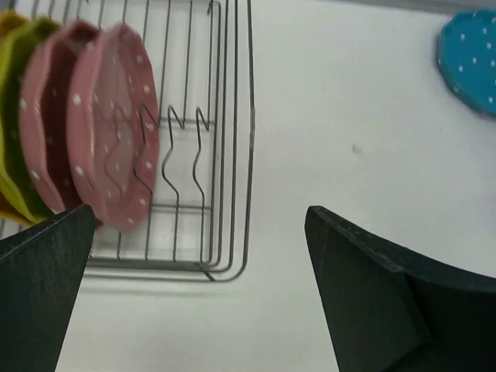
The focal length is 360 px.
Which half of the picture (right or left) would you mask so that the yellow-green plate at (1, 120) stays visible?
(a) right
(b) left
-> a
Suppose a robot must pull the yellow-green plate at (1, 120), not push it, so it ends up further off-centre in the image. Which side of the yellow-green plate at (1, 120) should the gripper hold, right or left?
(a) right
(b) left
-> b
